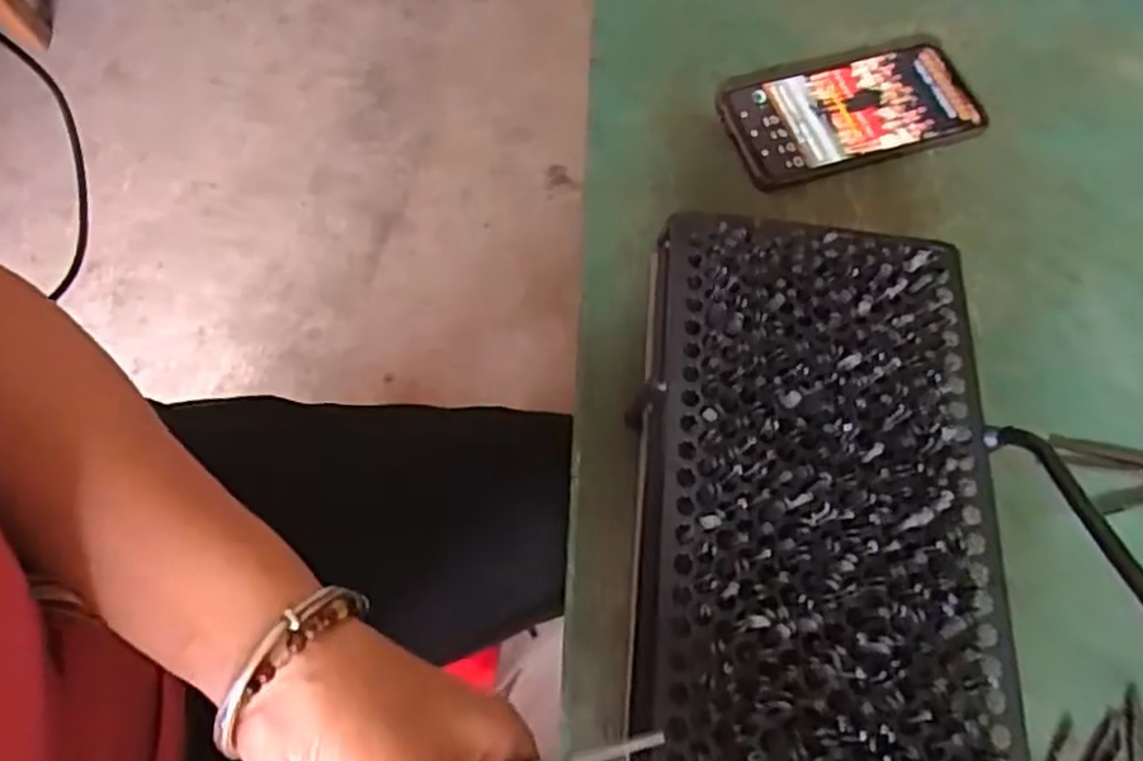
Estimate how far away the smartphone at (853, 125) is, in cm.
51.3
